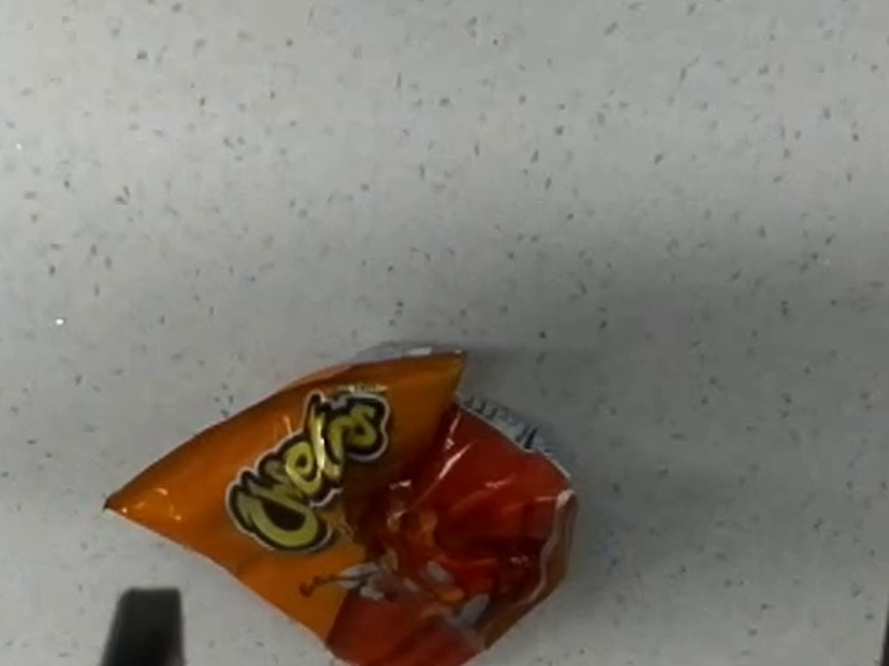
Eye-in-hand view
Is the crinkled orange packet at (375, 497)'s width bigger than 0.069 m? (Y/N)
Y
